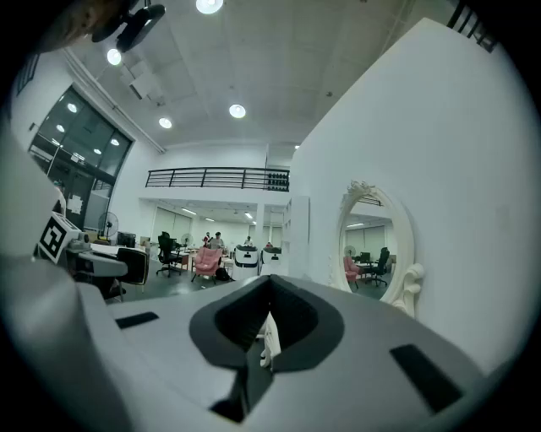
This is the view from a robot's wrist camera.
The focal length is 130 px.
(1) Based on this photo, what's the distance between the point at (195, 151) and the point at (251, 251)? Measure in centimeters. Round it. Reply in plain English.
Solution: Measured in 3D, the distance from the point at (195, 151) to the point at (251, 251) is 512 cm.
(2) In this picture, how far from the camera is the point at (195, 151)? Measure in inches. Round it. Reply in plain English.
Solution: The point at (195, 151) lies at roughly 195 in from the camera.
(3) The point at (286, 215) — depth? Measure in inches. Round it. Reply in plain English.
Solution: Relative to the camera, the point at (286, 215) sits at a depth of 86 in.
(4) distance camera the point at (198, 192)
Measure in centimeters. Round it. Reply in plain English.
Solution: The point at (198, 192) is at a depth of 433 cm.
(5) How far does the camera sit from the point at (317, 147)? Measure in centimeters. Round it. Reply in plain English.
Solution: Measured from the camera, the point at (317, 147) is 144 cm away.
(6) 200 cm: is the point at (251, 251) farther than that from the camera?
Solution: yes
